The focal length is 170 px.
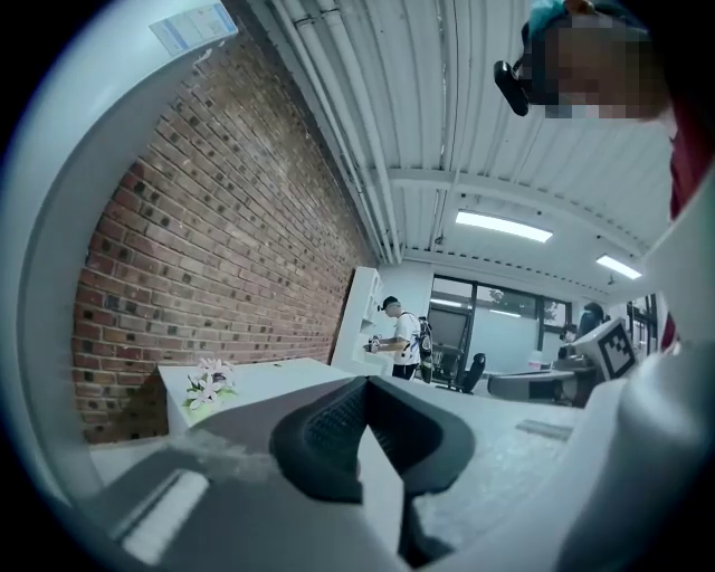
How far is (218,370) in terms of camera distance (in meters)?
0.393

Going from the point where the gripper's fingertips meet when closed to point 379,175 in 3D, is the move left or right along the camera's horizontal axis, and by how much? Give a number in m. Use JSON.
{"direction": "right", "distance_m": 0.164}

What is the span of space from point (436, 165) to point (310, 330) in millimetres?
2107

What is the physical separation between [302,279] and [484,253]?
3026mm

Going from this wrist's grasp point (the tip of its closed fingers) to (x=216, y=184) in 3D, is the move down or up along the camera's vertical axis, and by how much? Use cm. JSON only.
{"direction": "up", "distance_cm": 51.7}

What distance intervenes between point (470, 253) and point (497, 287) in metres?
1.032

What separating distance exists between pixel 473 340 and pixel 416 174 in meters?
2.953

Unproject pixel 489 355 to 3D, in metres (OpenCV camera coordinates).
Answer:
(2.462, 1.295, 2.625)

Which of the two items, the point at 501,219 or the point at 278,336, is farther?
the point at 501,219

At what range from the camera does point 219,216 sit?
60.7cm

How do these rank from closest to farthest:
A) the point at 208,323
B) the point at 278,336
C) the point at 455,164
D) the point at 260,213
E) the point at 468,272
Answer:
the point at 208,323 < the point at 260,213 < the point at 278,336 < the point at 455,164 < the point at 468,272

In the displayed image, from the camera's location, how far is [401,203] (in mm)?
2156

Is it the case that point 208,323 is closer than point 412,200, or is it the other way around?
point 208,323

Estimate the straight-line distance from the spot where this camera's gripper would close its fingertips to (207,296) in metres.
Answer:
0.883

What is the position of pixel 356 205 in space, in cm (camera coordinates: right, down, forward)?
(-4.5, -102.7, 195.3)

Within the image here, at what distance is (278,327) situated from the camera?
111.8 centimetres

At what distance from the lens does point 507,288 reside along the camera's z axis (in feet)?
9.323

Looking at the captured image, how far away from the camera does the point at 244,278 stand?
0.809 meters

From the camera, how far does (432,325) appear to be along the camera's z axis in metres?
3.117

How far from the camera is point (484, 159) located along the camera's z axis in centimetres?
117.1

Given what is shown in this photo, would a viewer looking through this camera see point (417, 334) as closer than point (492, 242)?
Yes

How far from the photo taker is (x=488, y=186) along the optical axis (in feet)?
4.215

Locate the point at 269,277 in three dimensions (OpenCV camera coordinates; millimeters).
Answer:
(-568, -65, 980)

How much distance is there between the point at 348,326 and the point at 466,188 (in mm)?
1969

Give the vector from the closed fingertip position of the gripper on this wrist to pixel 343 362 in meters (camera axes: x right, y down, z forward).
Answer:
(-0.203, 0.799, 1.716)

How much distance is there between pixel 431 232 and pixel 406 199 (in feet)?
2.715

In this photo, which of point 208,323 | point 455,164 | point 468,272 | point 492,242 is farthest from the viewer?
point 468,272
